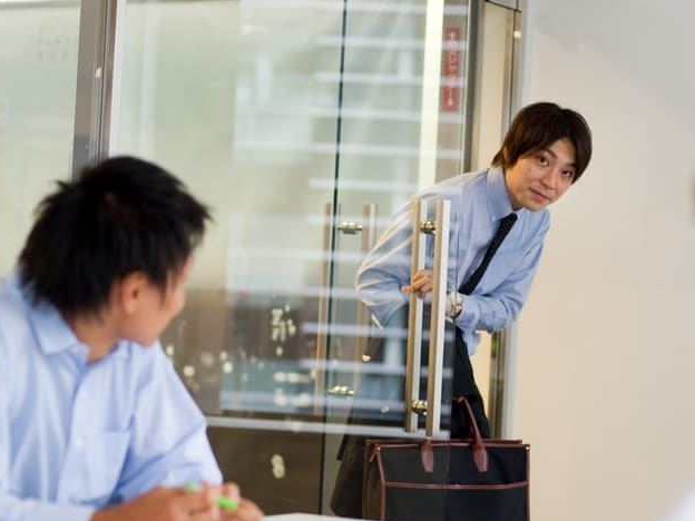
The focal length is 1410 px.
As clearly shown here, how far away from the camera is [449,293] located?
4.16 metres

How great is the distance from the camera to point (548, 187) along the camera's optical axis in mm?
4309

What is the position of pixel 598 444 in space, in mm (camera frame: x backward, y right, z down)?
(-5453, 977, 717)

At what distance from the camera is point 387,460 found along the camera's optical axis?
149 inches

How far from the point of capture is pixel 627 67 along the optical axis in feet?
17.9

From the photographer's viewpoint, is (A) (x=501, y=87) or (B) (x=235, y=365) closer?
(B) (x=235, y=365)

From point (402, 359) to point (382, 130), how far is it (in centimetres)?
67

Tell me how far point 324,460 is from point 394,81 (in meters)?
1.13

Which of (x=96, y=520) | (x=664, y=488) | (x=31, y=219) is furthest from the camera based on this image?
(x=664, y=488)

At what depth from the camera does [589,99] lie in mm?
5527

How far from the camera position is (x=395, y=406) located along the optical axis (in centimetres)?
411

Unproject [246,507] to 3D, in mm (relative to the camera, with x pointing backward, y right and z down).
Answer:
(-2209, -158, 388)

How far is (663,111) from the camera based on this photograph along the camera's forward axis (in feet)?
17.7

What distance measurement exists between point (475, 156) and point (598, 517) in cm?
150

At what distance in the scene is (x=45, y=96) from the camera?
3.71m

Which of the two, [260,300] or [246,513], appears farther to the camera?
[260,300]

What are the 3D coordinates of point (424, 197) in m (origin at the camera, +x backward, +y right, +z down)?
(-4.14, 0.23, -0.18)

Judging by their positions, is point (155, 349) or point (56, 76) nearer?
point (155, 349)

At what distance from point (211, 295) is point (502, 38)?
7.07 ft

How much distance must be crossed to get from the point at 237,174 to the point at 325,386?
668mm

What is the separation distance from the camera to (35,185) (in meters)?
3.68

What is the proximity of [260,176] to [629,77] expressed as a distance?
6.50ft

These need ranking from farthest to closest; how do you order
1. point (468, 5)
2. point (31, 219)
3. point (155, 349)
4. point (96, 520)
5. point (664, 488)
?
point (664, 488), point (468, 5), point (31, 219), point (155, 349), point (96, 520)
